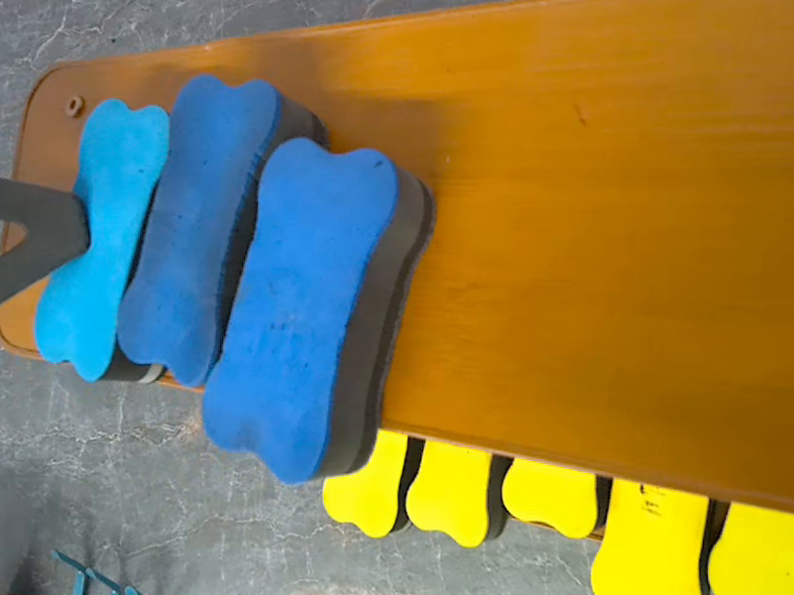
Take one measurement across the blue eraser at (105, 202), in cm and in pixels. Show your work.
Actual size ≈ 7.2 cm
Opposite edges: (88, 379), (115, 100)
Size in the image = √((115 − 88)² + (379 − 100)²) = 280 px
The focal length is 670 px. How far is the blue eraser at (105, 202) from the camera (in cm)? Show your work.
Distance = focal length × actual size / size in the image = 670 × 7.2 / 280 = 17.2 cm
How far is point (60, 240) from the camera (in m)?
0.179
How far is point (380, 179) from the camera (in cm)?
14.4
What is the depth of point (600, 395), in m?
0.135
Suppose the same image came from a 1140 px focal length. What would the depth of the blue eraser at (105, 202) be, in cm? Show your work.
Distance = focal length × actual size / size in the image = 1140 × 7.2 / 280 = 29.3 cm
